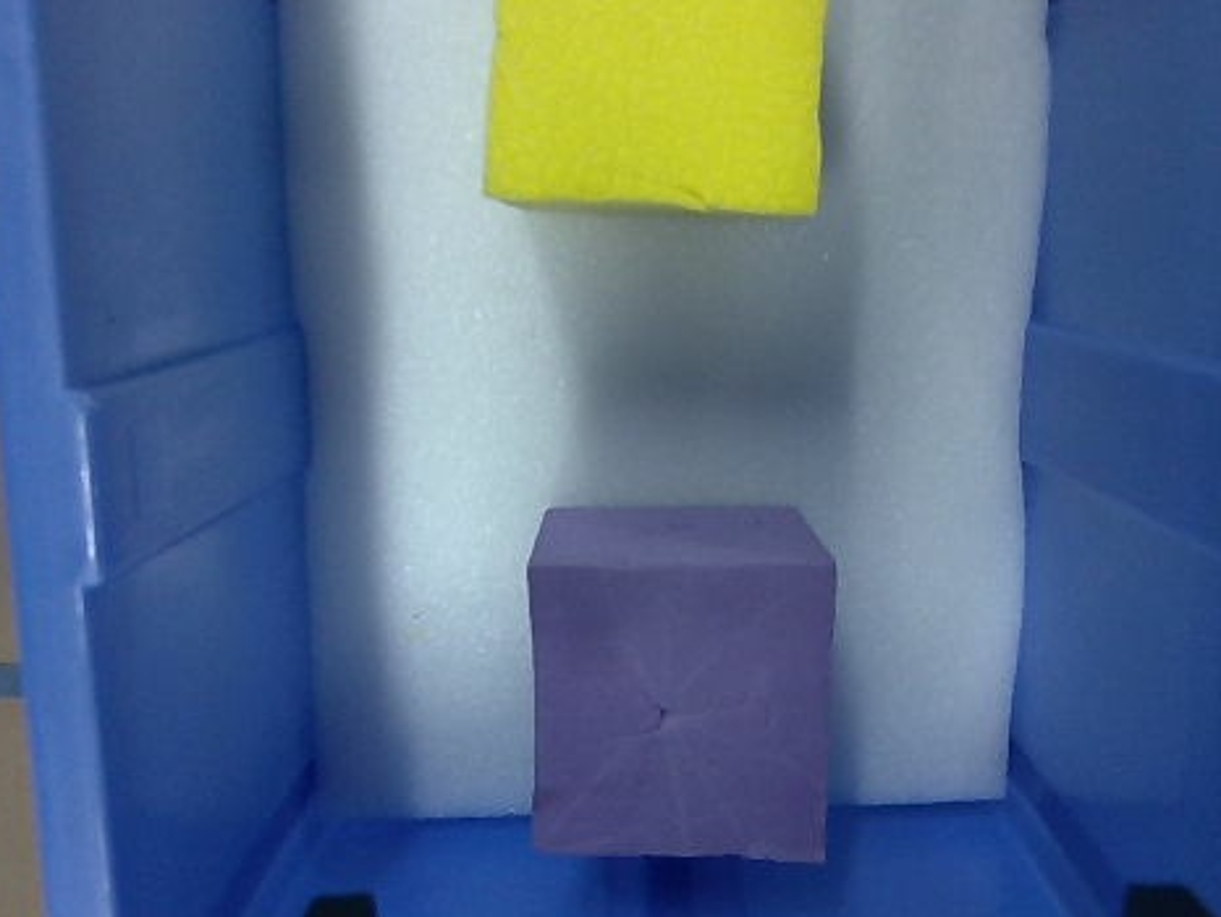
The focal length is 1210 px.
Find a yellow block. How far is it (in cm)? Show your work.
Location: (658, 30)
Opposite edges: (495, 27), (823, 39)
Span in pixels = sqrt((823 - 495)**2 + (39 - 27)**2) = 328 px
Actual span ~ 5.7 cm
Distance from the camera = focal length * actual span / span in pixels = 1210 * 5.7 / 328 = 21.0 cm
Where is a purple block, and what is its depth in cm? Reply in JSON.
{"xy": [679, 682], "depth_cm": 23.2}
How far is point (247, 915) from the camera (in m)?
0.25
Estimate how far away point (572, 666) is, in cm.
23.2
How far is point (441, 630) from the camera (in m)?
0.29
